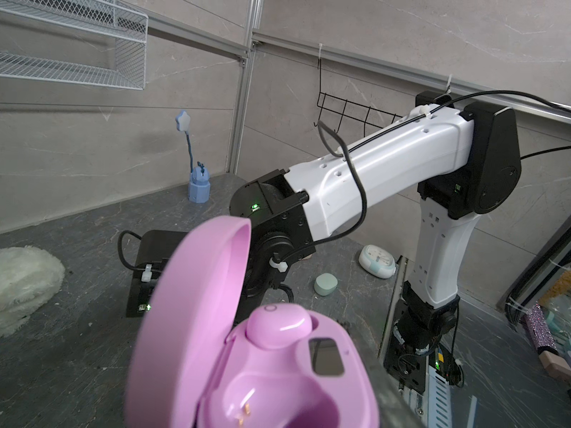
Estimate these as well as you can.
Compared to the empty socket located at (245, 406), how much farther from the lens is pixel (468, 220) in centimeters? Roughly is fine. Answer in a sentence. Pixel (468, 220) is farther from the camera than the empty socket located at (245, 406) by 24 centimeters.
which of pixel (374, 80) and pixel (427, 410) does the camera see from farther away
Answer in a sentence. In terms of distance to the camera, between pixel (374, 80) and pixel (427, 410) the larger belongs to pixel (374, 80).
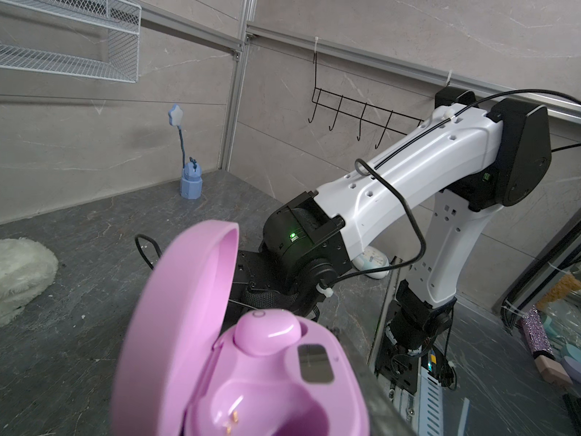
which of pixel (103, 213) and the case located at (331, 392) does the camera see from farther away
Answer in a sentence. In terms of distance to the camera, between pixel (103, 213) and the case located at (331, 392) the larger belongs to pixel (103, 213).
